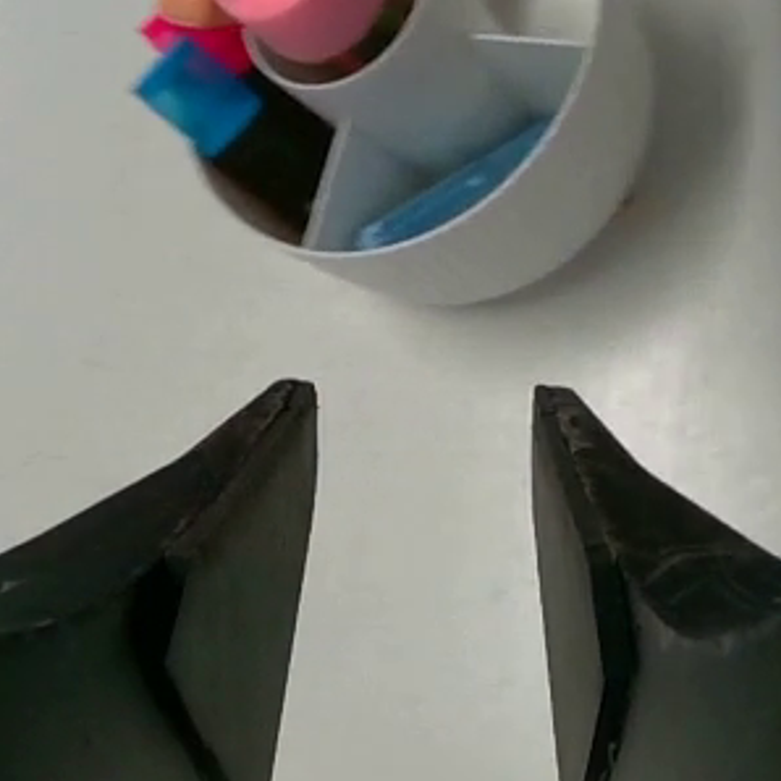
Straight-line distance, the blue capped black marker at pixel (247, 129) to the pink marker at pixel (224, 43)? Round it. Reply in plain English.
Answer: 1 inch
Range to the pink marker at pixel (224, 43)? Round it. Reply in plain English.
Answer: Looks like 13 inches.
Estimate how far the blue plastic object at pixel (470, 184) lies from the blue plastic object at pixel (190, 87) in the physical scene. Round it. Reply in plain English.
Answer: It comes to 4 inches.
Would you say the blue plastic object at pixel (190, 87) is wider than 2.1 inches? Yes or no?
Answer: no
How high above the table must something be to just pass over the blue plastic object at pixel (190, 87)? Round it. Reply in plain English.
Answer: It reaches 5 inches.
